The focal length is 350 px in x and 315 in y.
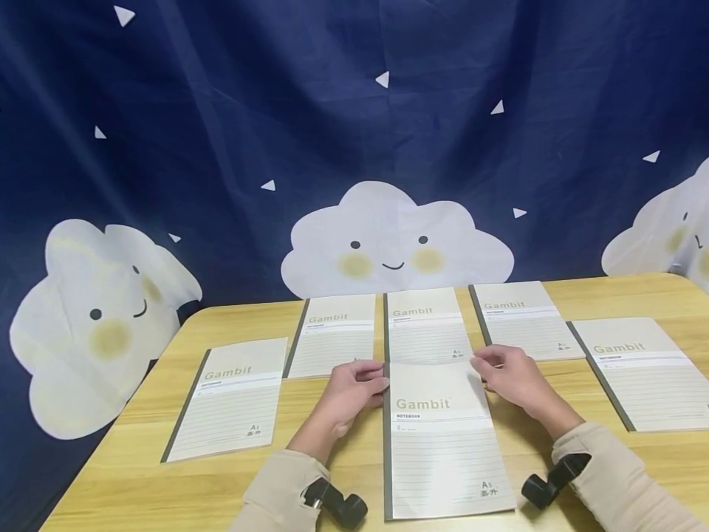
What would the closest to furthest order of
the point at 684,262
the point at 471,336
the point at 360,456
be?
the point at 360,456 < the point at 471,336 < the point at 684,262

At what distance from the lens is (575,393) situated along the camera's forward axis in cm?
45.0

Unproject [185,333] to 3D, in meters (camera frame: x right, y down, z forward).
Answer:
(-0.318, 0.144, 0.711)

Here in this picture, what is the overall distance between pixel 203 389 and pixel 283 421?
15.2cm

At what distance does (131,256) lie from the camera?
663 millimetres

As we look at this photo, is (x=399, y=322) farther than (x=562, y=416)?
Yes

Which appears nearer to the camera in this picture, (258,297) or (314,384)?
(314,384)

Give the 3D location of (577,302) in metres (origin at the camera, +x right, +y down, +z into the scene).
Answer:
(0.405, 0.073, 0.585)

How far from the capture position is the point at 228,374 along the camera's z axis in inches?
23.43

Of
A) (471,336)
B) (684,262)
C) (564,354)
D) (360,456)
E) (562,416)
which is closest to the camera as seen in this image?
(562,416)

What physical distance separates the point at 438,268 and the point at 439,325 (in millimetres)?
130

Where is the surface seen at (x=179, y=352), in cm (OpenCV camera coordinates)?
(-30.7, 17.2, 66.4)

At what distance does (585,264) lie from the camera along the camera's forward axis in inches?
24.30

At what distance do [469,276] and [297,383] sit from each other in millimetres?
385

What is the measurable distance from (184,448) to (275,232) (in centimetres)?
38.7

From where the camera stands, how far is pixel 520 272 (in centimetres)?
65.6

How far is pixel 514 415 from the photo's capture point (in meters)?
0.446

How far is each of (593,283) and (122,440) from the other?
32.42 inches

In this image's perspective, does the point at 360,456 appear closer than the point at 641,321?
Yes

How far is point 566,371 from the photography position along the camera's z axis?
1.587 ft

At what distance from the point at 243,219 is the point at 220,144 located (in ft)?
0.468

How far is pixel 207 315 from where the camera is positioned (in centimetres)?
75.5

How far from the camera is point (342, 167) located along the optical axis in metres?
0.569
